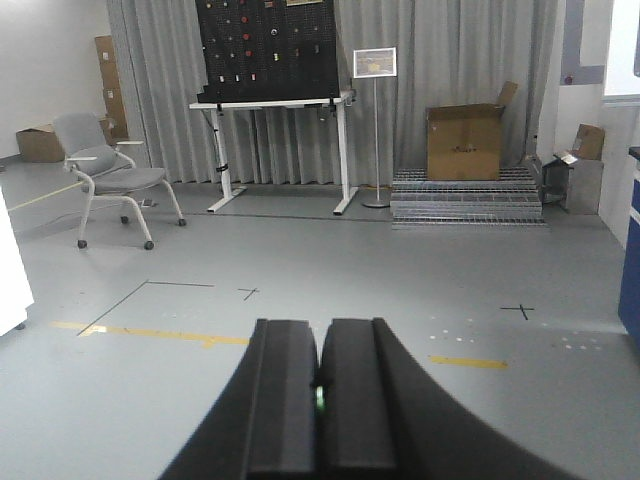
### Tell me the distance from the viewpoint to the spot at pixel 104,377. (Unit: centimeters) Digits only.
192

### The spot at pixel 126,277 vs the green glint seen at 318,399: is the first one farther from the camera?
Yes

### What depth would a depth sensor at the camera report for the spot at pixel 57,267 (centimeters)? Digits only.
300

### Is the spot at pixel 153,408 further back in the scene than the spot at pixel 5,349?
No

### Distance, the spot at pixel 153,408 to the green glint seen at 318,399 (centimeters)? Digits only.
184

### Estimate the distance from the camera to the spot at pixel 131,264. (Unit: centimeters) Digits only.
296

### Report the point-to-point distance between the spot at pixel 57,267 and the spot at pixel 5,349. (Unit: centimeters) Digits only.
91

